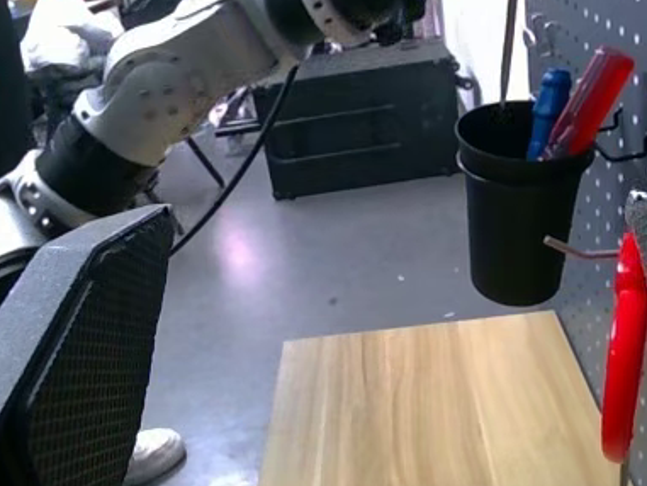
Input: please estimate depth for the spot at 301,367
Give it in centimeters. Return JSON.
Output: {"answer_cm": 69.0}
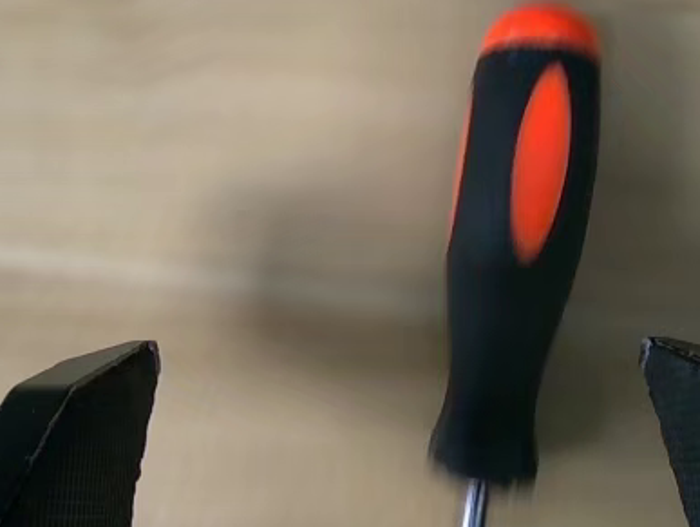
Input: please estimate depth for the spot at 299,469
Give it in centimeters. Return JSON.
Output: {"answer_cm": 12.9}
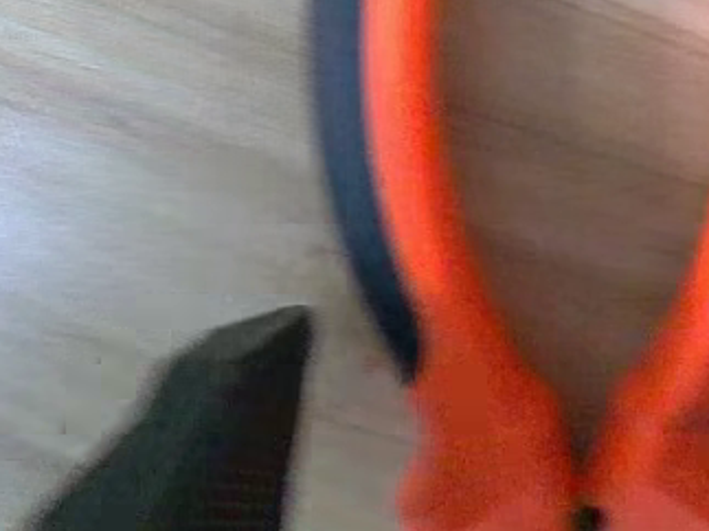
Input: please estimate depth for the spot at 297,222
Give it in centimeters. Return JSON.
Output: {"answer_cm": 10.6}
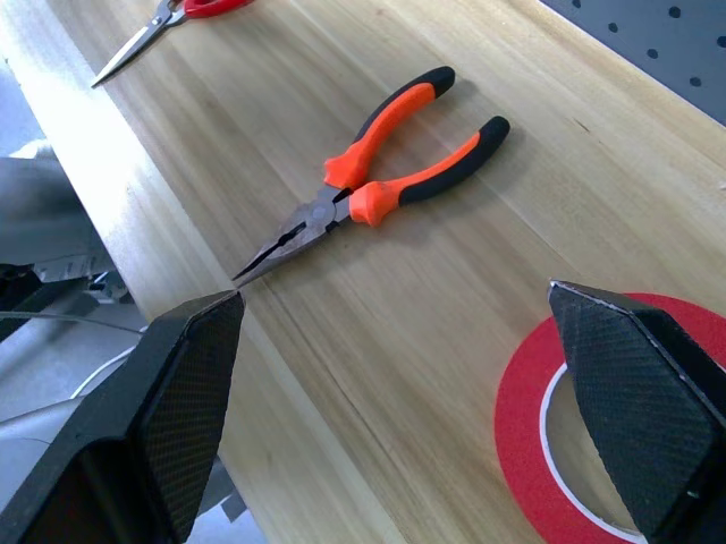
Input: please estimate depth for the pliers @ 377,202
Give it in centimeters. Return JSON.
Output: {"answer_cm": 22.3}
